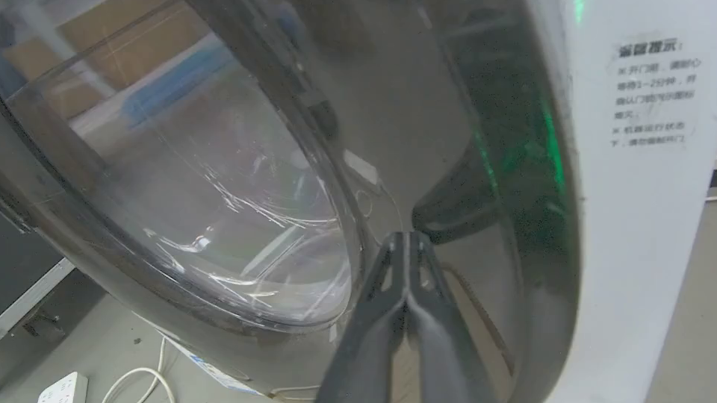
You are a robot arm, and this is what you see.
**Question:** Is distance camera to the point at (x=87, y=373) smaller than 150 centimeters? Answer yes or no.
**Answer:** Yes.

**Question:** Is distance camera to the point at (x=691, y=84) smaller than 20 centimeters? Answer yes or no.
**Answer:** Yes.

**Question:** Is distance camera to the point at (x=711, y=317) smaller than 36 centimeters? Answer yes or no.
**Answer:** No.

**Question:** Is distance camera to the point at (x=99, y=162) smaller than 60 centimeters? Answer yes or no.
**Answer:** Yes.

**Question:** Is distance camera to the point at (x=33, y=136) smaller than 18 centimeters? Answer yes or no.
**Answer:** No.

